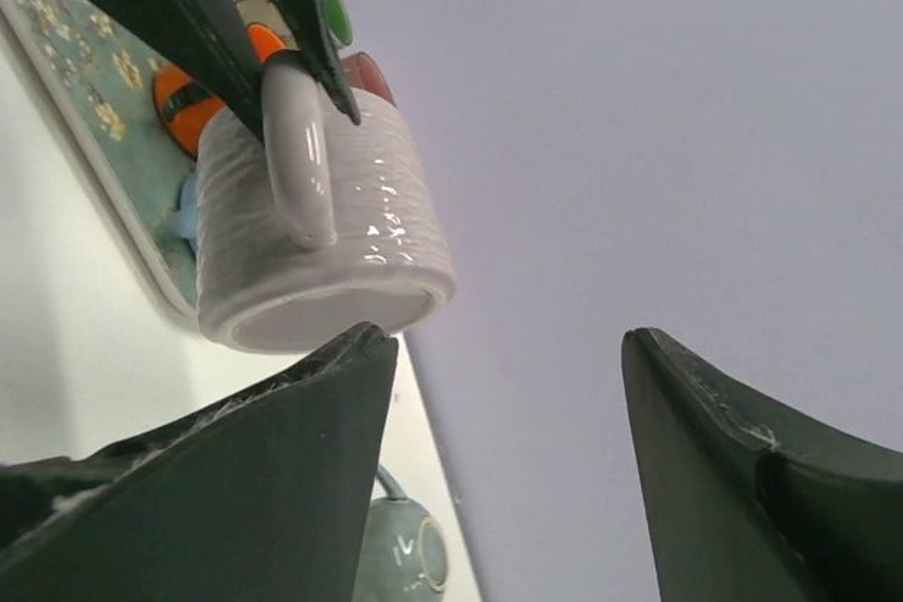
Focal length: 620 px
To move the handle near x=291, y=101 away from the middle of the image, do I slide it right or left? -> left
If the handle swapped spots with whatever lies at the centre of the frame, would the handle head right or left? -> right
